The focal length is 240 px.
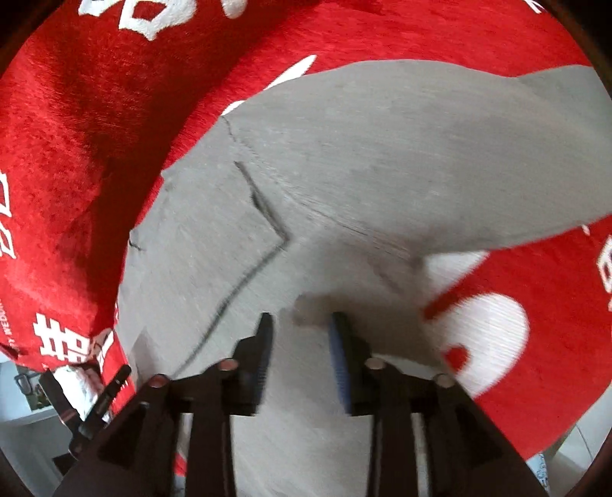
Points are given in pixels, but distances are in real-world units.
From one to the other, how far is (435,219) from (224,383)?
0.134 metres

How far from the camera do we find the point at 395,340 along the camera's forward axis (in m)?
0.127

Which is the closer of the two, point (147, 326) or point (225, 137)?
point (225, 137)

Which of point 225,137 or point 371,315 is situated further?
point 225,137

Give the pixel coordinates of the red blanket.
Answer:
(96, 115)

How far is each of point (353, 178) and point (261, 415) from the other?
20.6cm

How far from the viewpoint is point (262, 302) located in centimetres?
17.8

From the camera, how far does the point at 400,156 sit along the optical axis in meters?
0.130

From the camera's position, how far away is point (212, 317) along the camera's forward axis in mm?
208

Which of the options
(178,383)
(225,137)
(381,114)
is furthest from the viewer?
(225,137)

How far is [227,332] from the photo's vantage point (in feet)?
0.650

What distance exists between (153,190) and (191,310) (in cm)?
18.0

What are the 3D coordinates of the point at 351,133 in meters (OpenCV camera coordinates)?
(0.034, -0.088, 0.144)

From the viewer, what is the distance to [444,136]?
0.116 m

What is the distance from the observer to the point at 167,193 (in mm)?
247

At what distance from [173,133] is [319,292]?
0.244 metres

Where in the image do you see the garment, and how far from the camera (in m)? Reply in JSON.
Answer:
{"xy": [383, 153], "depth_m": 0.135}

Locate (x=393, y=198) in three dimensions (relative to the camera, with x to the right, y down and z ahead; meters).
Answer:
(0.055, -0.038, 0.133)

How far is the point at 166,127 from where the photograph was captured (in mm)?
204
